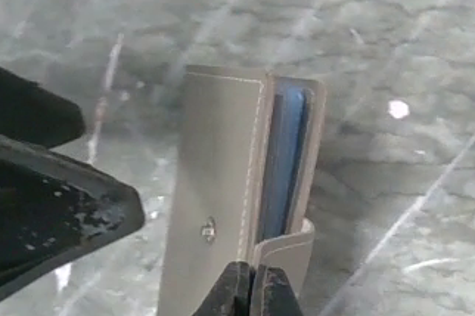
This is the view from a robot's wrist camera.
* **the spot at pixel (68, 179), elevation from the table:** 99 millimeters
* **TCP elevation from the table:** 97 millimeters
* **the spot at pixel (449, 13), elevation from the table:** 0 millimeters
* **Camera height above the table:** 233 millimeters
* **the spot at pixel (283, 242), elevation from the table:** 44 millimeters
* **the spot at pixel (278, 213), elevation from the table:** 42 millimeters
